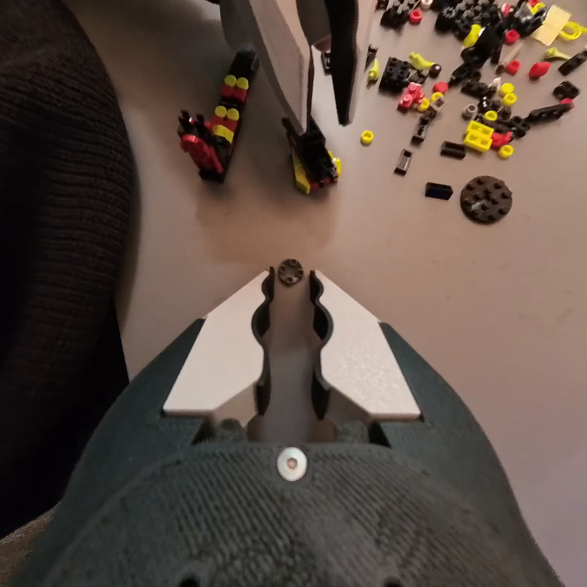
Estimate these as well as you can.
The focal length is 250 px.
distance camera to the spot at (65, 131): 13.1 cm
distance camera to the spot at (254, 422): 14.4 cm
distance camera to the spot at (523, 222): 16.2 cm
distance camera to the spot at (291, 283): 15.4 cm
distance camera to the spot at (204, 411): 6.3 cm
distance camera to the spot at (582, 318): 15.3 cm
